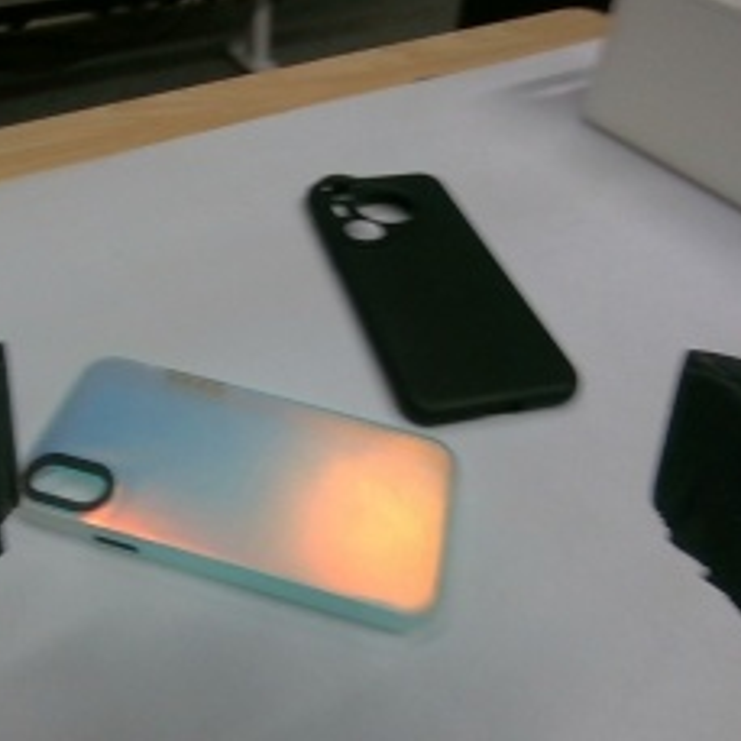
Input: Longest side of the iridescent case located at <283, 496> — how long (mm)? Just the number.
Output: 143
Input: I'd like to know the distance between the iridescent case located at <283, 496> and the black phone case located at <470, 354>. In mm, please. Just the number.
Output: 105
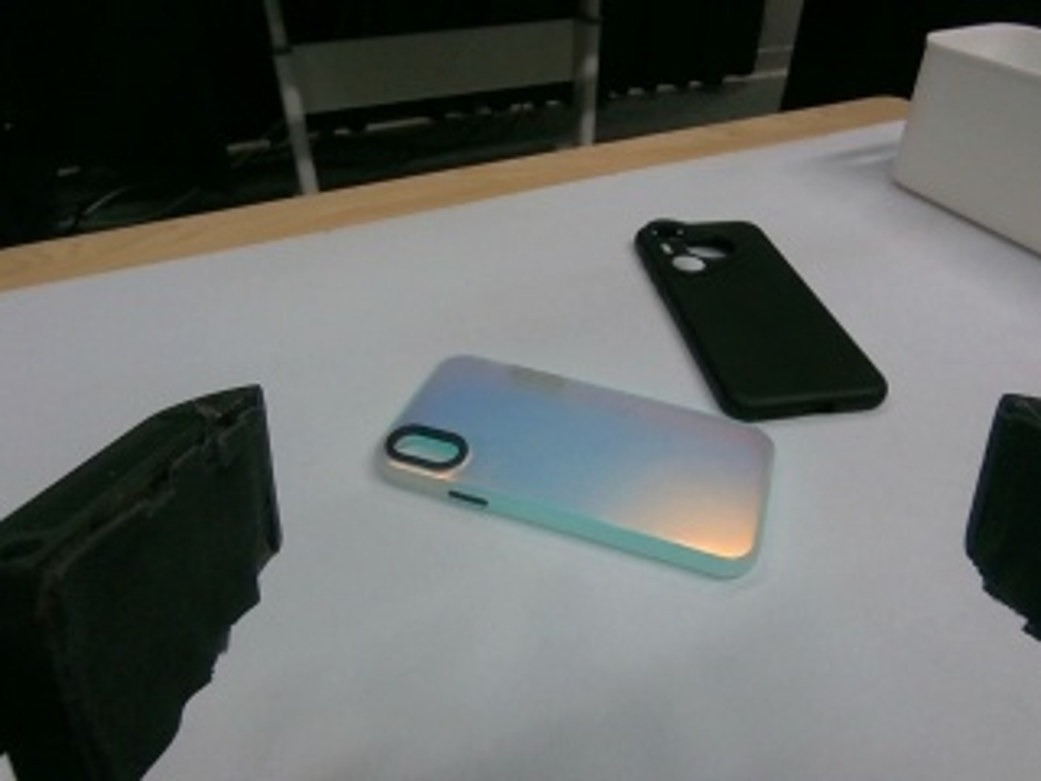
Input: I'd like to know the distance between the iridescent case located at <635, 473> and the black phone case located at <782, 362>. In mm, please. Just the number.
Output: 101
